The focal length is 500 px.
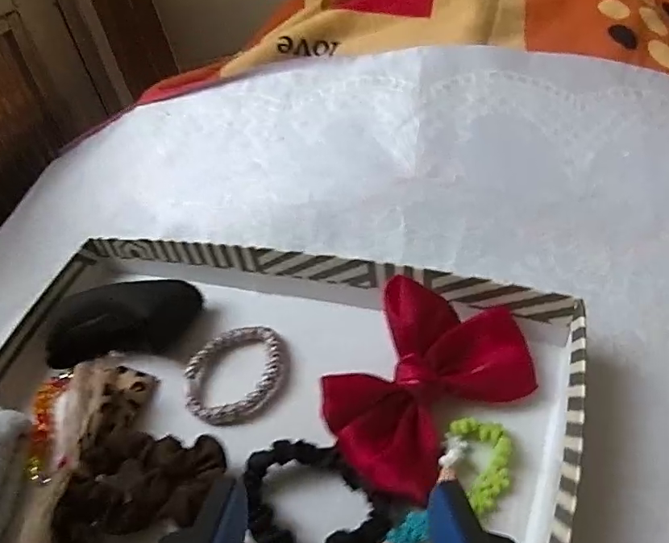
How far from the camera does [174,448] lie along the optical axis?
20.7 cm

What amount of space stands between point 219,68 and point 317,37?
10.4cm

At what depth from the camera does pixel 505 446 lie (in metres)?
0.20

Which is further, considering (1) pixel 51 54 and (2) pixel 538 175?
(1) pixel 51 54

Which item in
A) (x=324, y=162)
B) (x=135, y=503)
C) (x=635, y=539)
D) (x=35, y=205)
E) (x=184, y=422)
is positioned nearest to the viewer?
(x=635, y=539)

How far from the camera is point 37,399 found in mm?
268

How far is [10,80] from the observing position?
525mm

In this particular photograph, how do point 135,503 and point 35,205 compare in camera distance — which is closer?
point 135,503

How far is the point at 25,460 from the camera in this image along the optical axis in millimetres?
231

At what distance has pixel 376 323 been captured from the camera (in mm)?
269

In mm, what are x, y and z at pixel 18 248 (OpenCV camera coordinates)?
(-306, -36, 414)

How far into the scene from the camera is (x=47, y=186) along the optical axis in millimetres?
464

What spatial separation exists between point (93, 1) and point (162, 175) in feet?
1.47

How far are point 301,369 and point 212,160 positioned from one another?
193 millimetres

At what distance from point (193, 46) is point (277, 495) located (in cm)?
74.0

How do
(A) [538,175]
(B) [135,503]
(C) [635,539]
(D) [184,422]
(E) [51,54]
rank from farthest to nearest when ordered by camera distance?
(E) [51,54], (A) [538,175], (D) [184,422], (B) [135,503], (C) [635,539]

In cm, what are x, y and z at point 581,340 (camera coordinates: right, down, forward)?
(11.0, 2.7, 19.9)

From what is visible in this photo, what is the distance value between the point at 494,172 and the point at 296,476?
8.48 inches

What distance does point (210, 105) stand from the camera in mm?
401

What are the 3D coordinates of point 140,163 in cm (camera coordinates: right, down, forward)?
(-16.4, -9.8, 39.7)

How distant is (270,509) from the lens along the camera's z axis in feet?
0.62

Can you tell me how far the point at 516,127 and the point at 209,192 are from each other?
21.8cm

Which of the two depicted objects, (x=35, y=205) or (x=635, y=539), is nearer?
(x=635, y=539)
